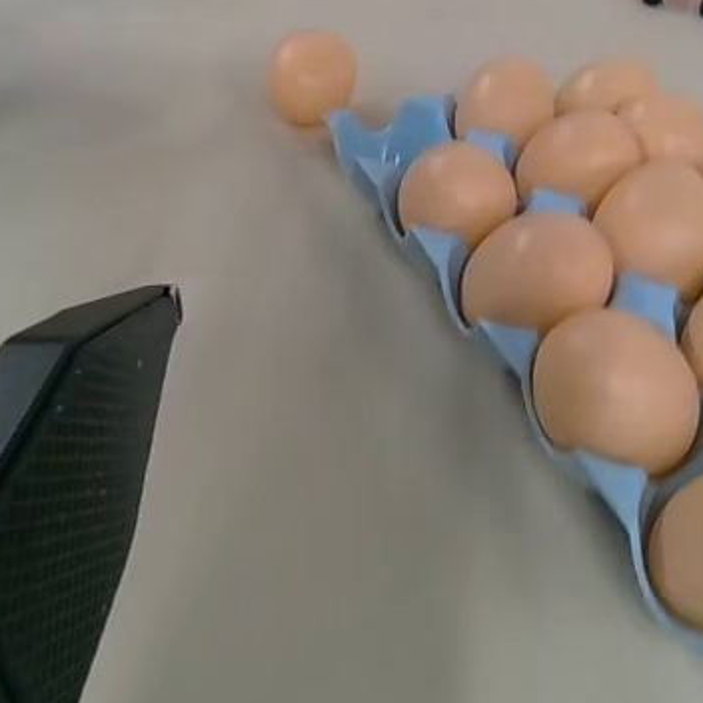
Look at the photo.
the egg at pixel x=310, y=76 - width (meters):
0.041
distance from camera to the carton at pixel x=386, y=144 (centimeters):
31.8
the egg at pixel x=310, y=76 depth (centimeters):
34.1
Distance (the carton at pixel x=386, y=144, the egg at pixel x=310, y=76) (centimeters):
5.2
